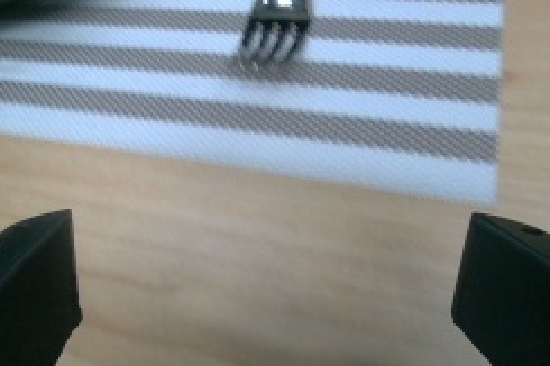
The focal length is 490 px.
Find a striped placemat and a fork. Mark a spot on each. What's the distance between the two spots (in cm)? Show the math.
Striped placemat: at (93, 66), depth ≈ 19.7 cm
Fork: at (279, 21), depth ≈ 18.4 cm
Difference across the image ≈ 7.5 cm
Depth difference = 19.7 - 18.4 = 1.3 cm
Total distance = sqrt(difference across the image^2 + depth difference^2) = sqrt(7.5^2 + 1.3^2) = 7.6 cm
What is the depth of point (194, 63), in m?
0.186
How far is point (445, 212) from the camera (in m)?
0.141
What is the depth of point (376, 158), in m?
0.153
